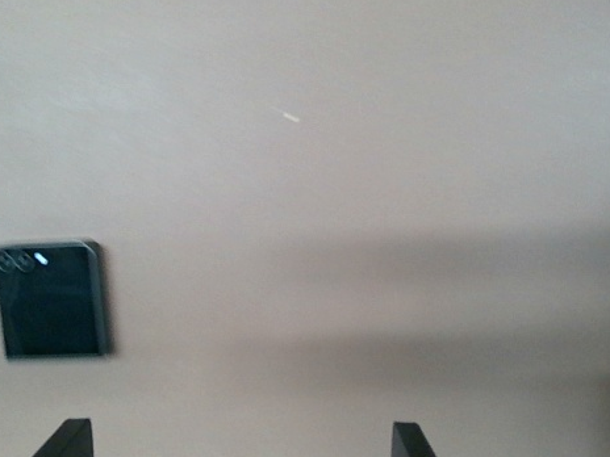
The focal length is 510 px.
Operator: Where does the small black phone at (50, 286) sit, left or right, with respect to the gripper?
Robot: Left, as far as I can tell.
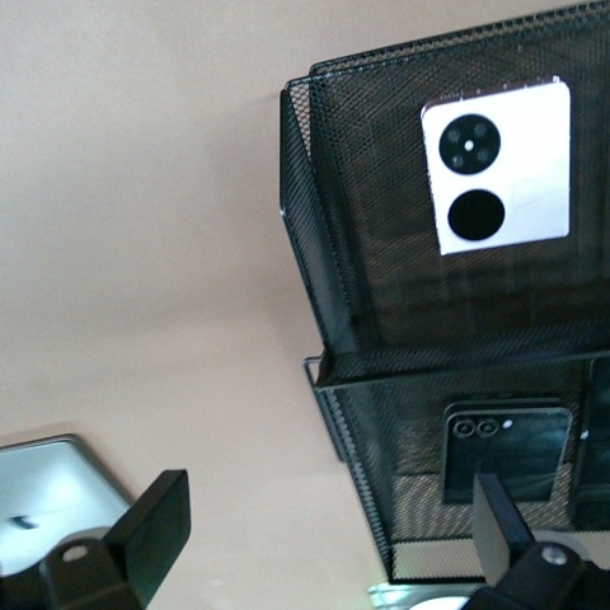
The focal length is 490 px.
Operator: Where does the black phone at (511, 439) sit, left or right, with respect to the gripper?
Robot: Right, as far as I can tell.
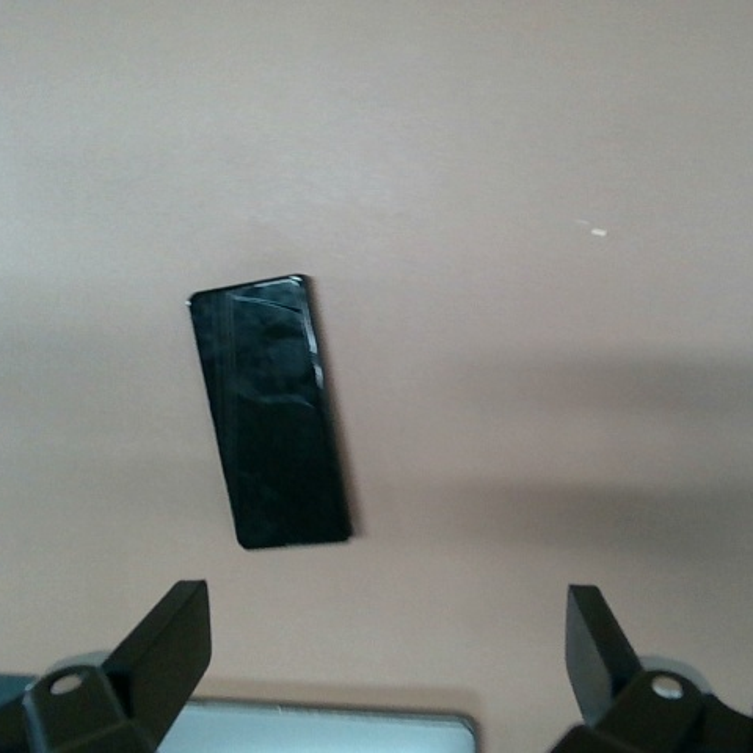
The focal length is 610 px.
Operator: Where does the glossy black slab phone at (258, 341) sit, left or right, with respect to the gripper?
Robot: Left, as far as I can tell.
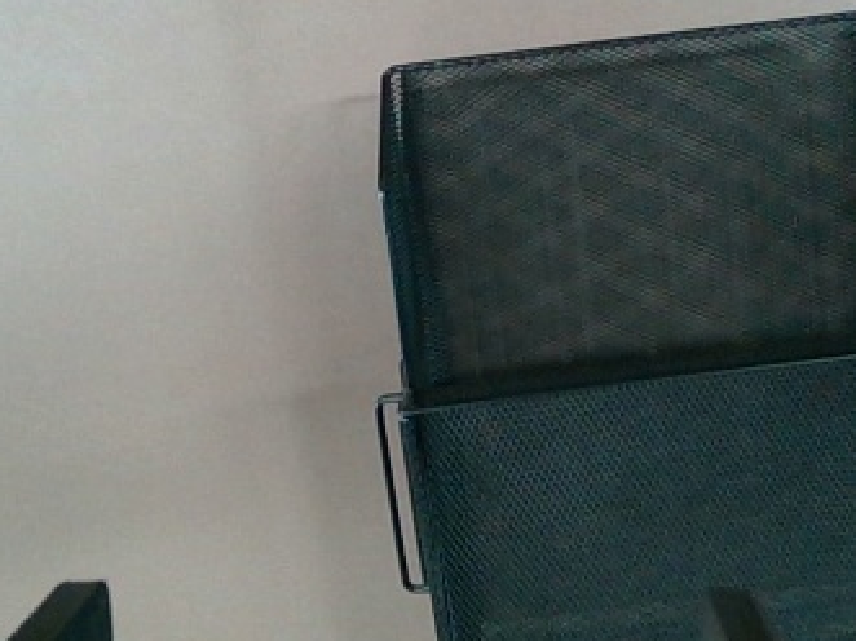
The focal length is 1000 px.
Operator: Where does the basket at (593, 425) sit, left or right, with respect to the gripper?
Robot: Right, as far as I can tell.
